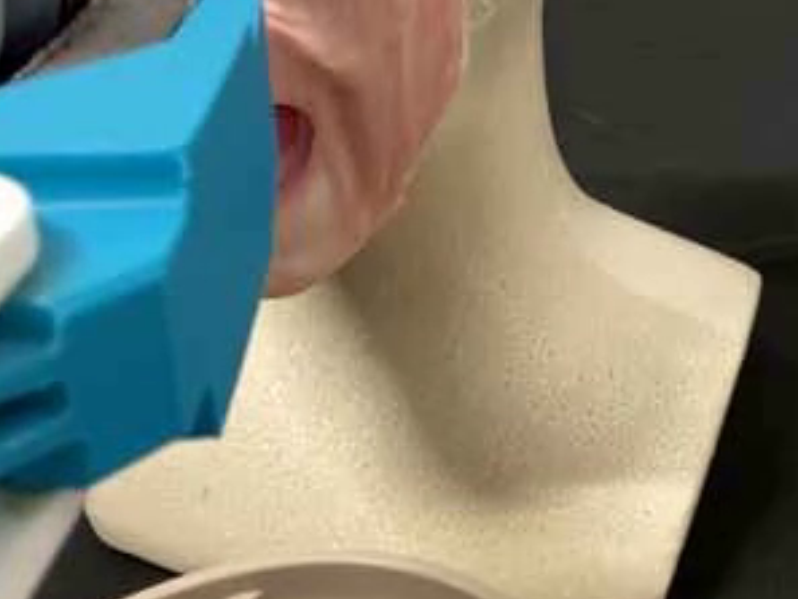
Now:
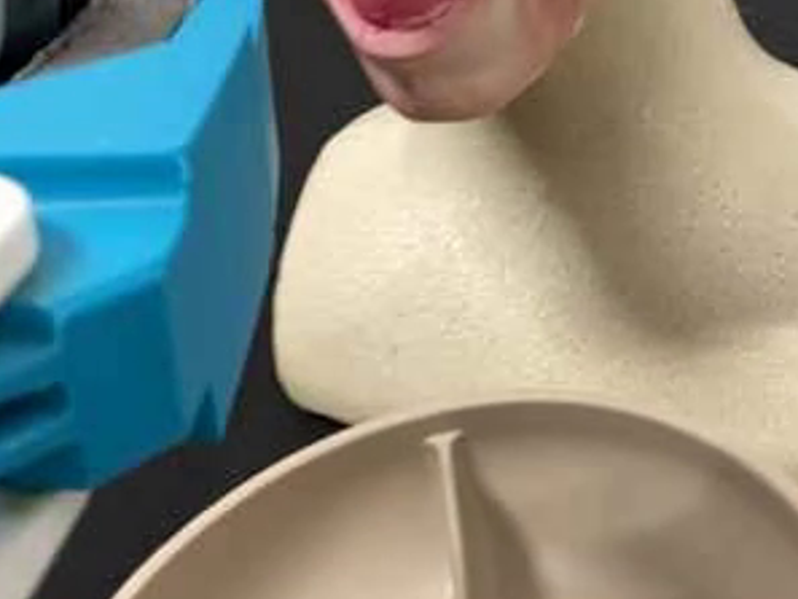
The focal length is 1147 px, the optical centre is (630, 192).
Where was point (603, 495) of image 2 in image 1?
out of view
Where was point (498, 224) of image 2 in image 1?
[319, 369]
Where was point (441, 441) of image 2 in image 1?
out of view
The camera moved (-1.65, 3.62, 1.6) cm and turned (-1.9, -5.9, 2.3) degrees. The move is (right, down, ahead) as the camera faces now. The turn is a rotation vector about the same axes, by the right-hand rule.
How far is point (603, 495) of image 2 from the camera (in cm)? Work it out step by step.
Match in image 1: out of view, so can't triangulate
Depth ~ 30.1 cm
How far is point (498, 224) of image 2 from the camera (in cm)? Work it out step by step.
Match in image 1: (319, 369)
Lens distortion: small
Corrected for the turn = (319, 369) rotated by (1.9, 5.9, -2.3) degrees = (450, 336)
Shift in y = 336 - 224 = 112 px
Pixels from centre = 336 - 192 = 144 px
Depth = (focal length * move down - pixels from centre * move ahead) / shift = (1147 * 3.62 - 144 * 1.6) / 112 = (4152.14 - 230.4) / 112 = 3921.74 / 112 = 35.0 cm
